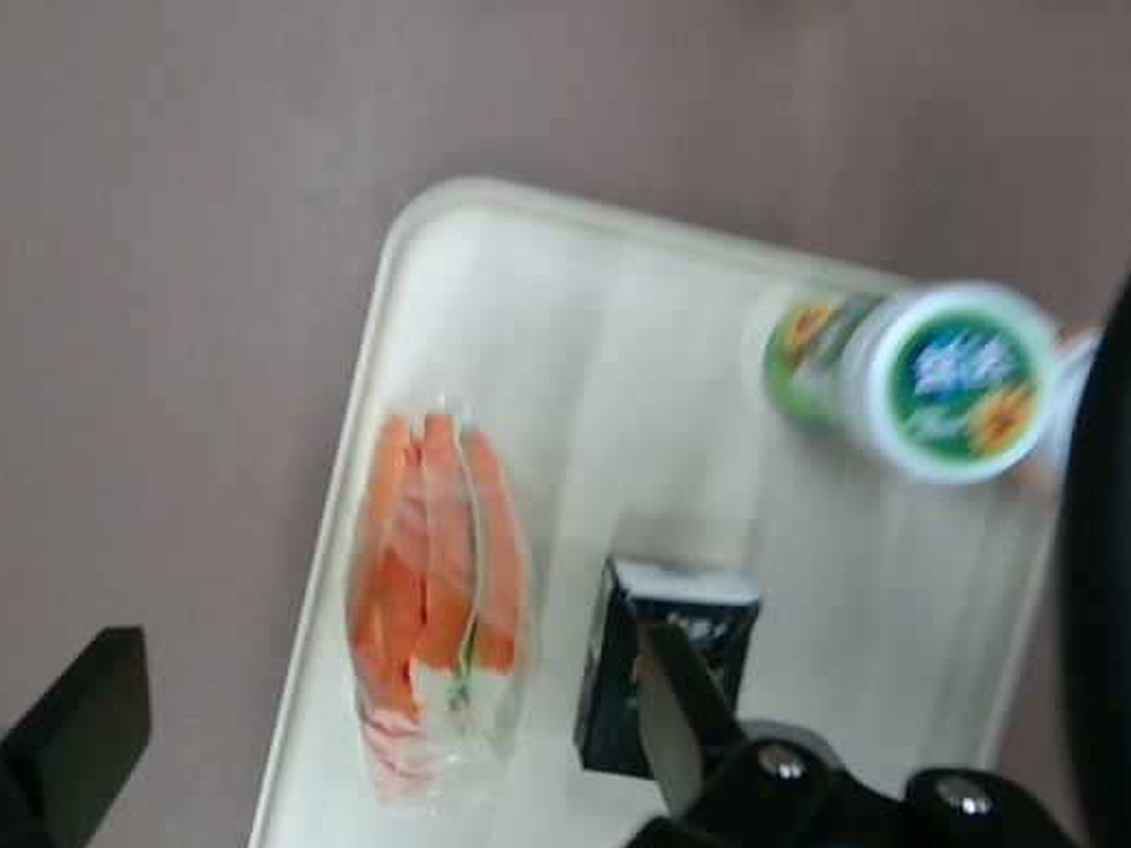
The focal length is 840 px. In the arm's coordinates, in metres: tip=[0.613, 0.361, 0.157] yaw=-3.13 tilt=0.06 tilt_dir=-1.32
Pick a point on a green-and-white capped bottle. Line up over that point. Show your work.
Green-and-white capped bottle: pixel (935, 382)
Going straight down, the gripper lands at: (435, 468)
Error right in the picture ≈ 0.142 m
Error up in the picture ≈ 0.035 m
Picture right, in the arm's axes = (cos(yaw), sin(yaw)) = (cos(-3.13), sin(-3.13)) = (-1.000, -0.012)
Picture up, in the arm's axes = (-sin(yaw), cos(yaw)) = (0.012, -1.000)
Move = error right · picture right + error up · picture up = 0.142 · (-1.000, -0.012) + 0.035 · (0.012, -1.000) = (-0.142, -0.037) m
Target = tip + move = (0.613, 0.361) + (-0.142, -0.037) = (0.471, 0.324) m
Length of the move = √((-0.142)² + (-0.037)²) = 0.147 m
Lined up before moving (within 0.02 m)? 0.147 ≥ 0.02, so no
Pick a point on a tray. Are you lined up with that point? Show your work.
Tray: pixel (619, 323)
Going straight down, the gripper lands at: (435, 468)
Error right in the picture ≈ 0.069 m
Error up in the picture ≈ 0.049 m
Picture right, in the arm's axes = (cos(yaw), sin(yaw)) = (cos(-3.13), sin(-3.13)) = (-1.000, -0.012)
Picture up, in the arm's axes = (-sin(yaw), cos(yaw)) = (0.012, -1.000)
Move = error right · picture right + error up · picture up = 0.069 · (-1.000, -0.012) + 0.049 · (0.012, -1.000) = (-0.068, -0.050) m
Target = tip + move = (0.613, 0.361) + (-0.068, -0.050) = (0.545, 0.311) m
Length of the move = √((-0.068)² + (-0.050)²) = 0.084 m
Lined up (within 0.02 m)? 0.084 ≥ 0.02, so no
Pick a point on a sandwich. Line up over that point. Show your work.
Sandwich: pixel (439, 585)
Going straight down, the gripper lands at: (435, 468)
Error right in the picture ≈ 0.002 m
Error up in the picture ≈ -0.037 m
Picture right, in the arm's axes = (cos(yaw), sin(yaw)) = (cos(-3.13), sin(-3.13)) = (-1.000, -0.012)
Picture up, in the arm's axes = (-sin(yaw), cos(yaw)) = (0.012, -1.000)
Move = error right · picture right + error up · picture up = 0.002 · (-1.000, -0.012) + (-0.037) · (0.012, -1.000) = (-0.002, 0.037) m
Target = tip + move = (0.613, 0.361) + (-0.002, 0.037) = (0.611, 0.398) m
Length of the move = √((-0.002)² + 0.037²) = 0.037 m
Lined up before moving (within 0.02 m)? 0.037 ≥ 0.02, so no
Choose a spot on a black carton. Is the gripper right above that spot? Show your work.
Black carton: pixel (615, 689)
Going straight down, the gripper lands at: (435, 468)
Error right in the picture ≈ 0.063 m
Error up in the picture ≈ -0.079 m
Picture right, in the arm's axes = (cos(yaw), sin(yaw)) = (cos(-3.13), sin(-3.13)) = (-1.000, -0.012)
Picture up, in the arm's axes = (-sin(yaw), cos(yaw)) = (0.012, -1.000)
Move = error right · picture right + error up · picture up = 0.063 · (-1.000, -0.012) + (-0.079) · (0.012, -1.000) = (-0.064, 0.078) m
Target = tip + move = (0.613, 0.361) + (-0.064, 0.078) = (0.549, 0.439) m
Length of the move = √((-0.064)² + 0.078²) = 0.101 m
Lined up (within 0.02 m)? 0.101 ≥ 0.02, so no
